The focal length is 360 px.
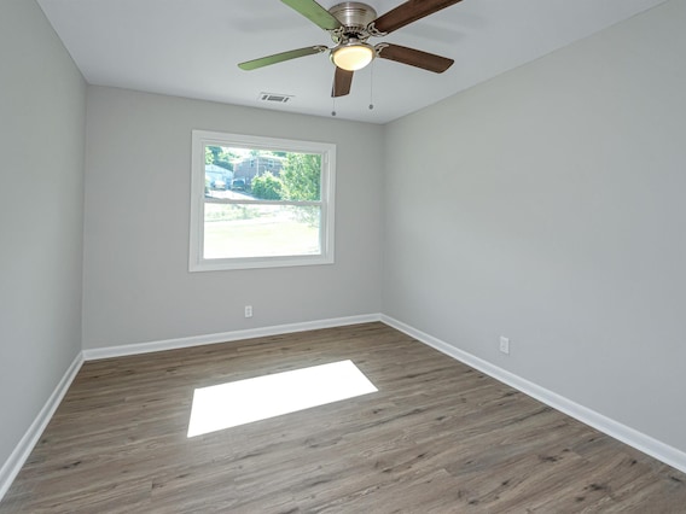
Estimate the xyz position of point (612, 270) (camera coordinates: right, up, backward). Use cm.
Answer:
(169, -9, -229)

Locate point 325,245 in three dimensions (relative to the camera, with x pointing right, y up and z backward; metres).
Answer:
(-0.22, 0.14, -4.44)

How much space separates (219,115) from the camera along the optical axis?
375 cm

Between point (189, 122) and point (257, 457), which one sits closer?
point (257, 457)

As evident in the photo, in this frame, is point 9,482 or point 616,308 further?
point 616,308

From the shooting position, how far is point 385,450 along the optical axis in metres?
2.11

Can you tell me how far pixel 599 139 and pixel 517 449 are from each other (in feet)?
6.51

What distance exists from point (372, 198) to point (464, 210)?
1448 mm

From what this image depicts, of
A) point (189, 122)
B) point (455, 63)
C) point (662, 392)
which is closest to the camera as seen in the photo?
point (662, 392)

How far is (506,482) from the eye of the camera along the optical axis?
187 cm

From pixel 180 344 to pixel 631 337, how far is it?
3750mm

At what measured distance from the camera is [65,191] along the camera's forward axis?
2.69m

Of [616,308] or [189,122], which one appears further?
[189,122]

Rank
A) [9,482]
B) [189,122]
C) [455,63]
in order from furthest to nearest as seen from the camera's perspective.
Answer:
[189,122] > [455,63] > [9,482]

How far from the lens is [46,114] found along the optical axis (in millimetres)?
2219

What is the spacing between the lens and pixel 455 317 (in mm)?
3559

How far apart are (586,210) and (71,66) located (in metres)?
3.86

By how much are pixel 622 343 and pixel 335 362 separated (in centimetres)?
216

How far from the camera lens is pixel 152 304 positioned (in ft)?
11.8

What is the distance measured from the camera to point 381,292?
188 inches

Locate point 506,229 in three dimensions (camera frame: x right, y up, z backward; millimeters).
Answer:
(1350, 224, -3020)

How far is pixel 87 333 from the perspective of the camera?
3.38 metres

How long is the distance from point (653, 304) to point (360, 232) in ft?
9.87
